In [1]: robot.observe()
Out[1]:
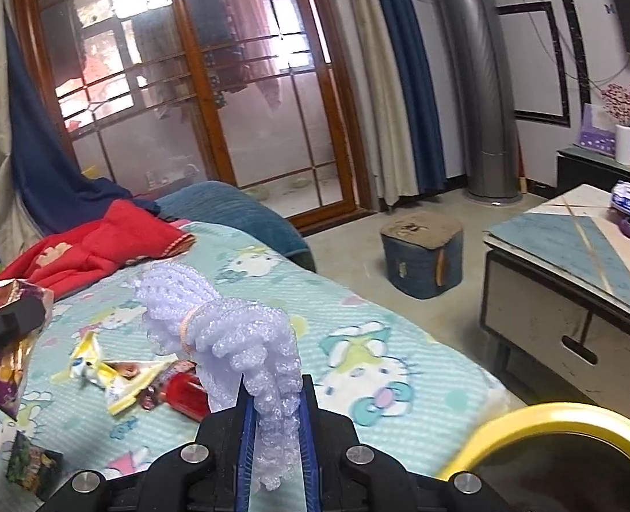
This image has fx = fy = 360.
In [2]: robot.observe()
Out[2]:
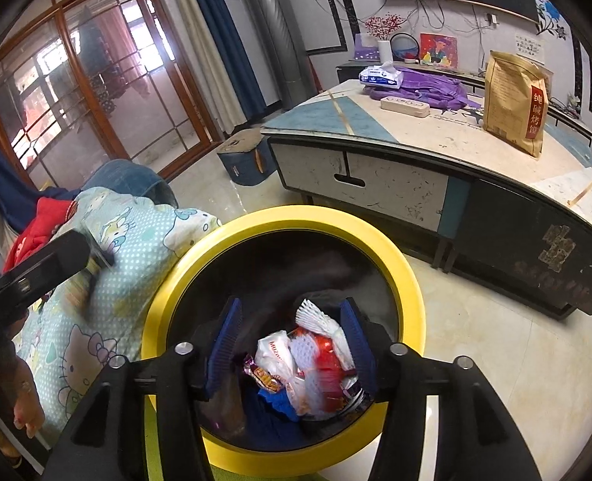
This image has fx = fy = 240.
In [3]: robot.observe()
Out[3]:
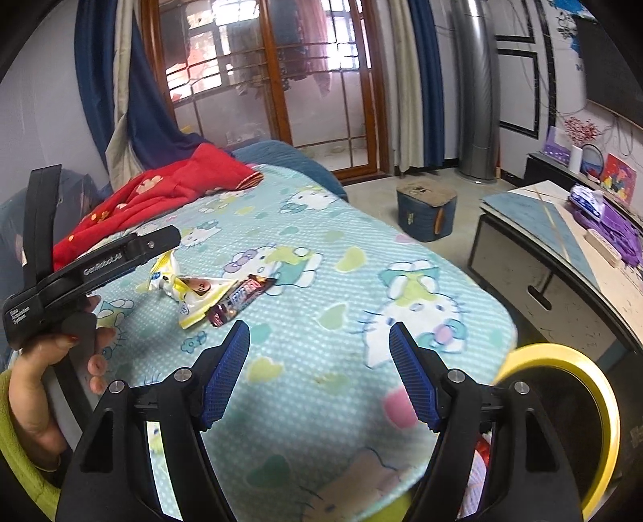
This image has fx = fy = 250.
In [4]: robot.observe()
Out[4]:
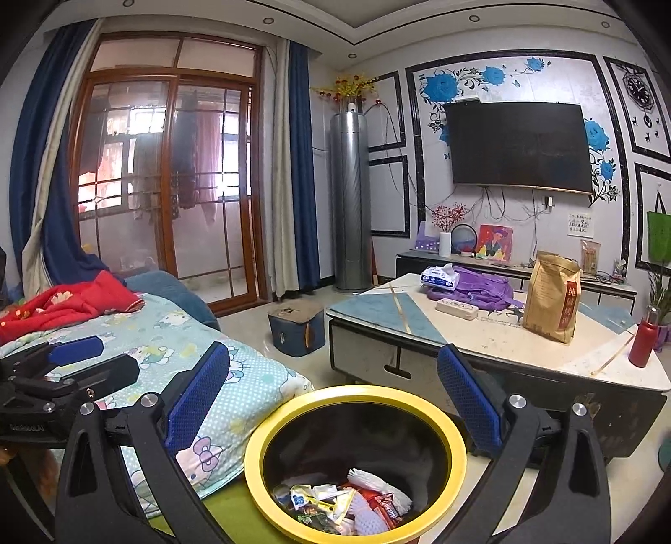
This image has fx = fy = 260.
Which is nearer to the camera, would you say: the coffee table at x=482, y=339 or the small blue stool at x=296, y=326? coffee table
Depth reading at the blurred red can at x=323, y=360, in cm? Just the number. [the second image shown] 32
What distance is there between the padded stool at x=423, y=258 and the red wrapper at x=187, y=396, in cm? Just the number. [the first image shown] 112
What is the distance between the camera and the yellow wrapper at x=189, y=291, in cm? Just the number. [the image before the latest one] 23
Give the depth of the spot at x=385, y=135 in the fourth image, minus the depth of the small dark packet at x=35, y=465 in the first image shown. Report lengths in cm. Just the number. 214
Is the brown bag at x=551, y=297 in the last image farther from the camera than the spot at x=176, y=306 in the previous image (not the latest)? yes
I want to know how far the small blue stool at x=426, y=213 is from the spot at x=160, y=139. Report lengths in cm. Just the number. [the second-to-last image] 157
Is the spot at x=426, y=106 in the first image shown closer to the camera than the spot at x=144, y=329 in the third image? no
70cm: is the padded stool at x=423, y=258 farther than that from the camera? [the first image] yes
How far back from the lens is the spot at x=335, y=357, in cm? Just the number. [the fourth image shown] 100
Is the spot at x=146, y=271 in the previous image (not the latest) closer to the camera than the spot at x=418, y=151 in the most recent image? yes
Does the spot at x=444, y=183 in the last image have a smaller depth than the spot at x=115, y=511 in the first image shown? no
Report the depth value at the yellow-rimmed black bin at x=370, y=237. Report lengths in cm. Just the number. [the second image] 22
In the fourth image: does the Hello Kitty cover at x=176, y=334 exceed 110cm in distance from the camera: no
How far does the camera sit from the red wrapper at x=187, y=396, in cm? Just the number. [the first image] 25
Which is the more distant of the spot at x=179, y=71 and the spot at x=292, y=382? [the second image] spot at x=179, y=71
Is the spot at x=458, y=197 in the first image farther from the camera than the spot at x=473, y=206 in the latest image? yes
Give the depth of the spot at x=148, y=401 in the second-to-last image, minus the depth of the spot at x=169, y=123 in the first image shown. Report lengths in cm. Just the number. -165
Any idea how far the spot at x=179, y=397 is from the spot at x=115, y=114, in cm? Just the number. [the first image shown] 184
